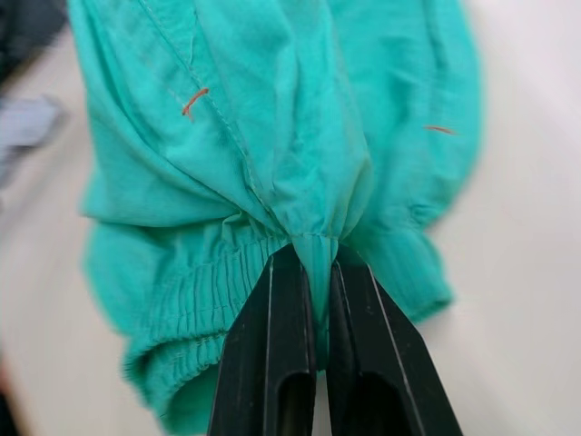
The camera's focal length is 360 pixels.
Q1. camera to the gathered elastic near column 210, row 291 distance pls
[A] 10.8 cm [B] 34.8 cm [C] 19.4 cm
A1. [A]

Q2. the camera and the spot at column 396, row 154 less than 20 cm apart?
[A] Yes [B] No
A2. [A]

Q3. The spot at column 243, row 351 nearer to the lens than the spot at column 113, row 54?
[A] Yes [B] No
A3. [A]

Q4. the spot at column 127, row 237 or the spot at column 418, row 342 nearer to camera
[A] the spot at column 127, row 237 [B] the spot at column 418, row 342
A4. [B]

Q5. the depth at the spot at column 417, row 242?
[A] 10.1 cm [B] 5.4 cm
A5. [A]

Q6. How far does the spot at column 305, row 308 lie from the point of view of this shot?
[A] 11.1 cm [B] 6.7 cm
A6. [B]

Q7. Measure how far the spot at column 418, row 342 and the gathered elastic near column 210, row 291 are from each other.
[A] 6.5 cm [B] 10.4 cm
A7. [A]

